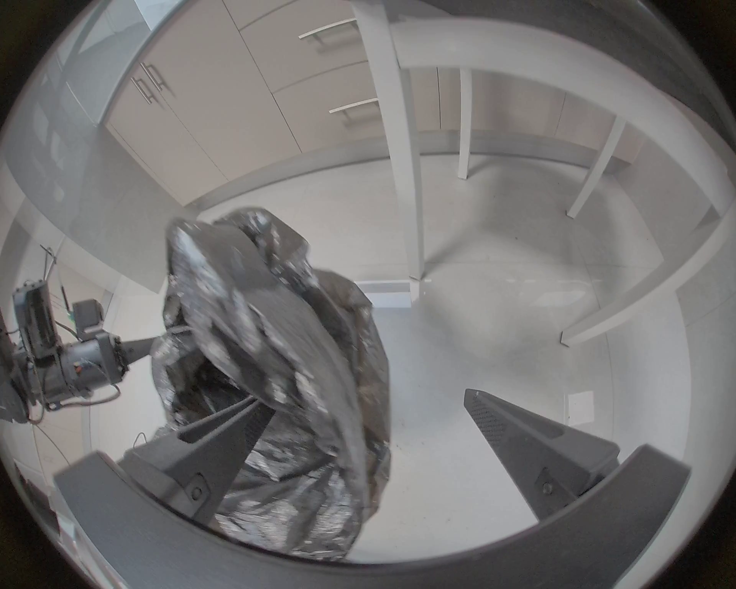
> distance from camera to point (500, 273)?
I'd say 36.6 centimeters.
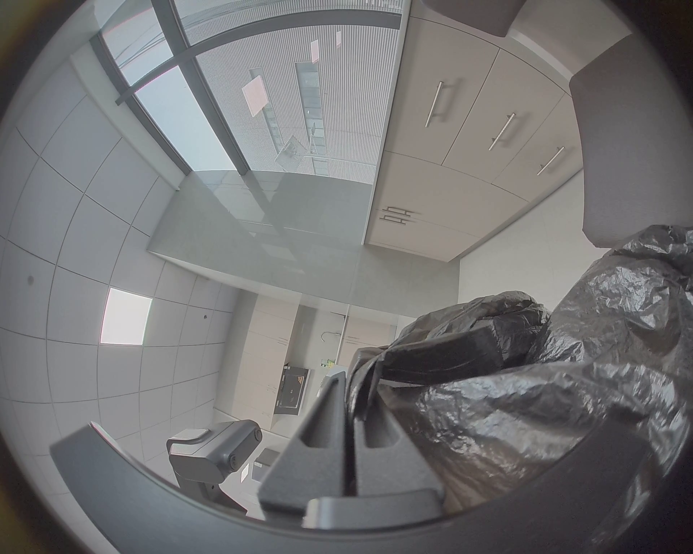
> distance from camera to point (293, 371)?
I'd say 266.2 centimeters.
